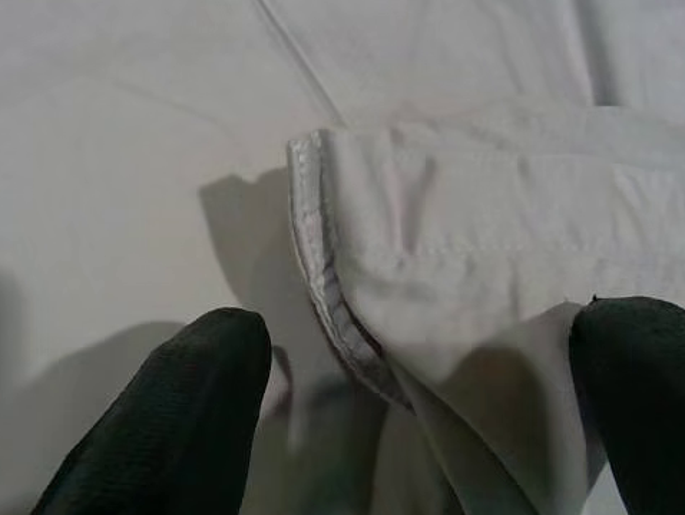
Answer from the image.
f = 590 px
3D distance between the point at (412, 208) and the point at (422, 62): 5.4 centimetres
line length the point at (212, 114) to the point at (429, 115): 5.3 centimetres
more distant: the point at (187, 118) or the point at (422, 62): the point at (422, 62)
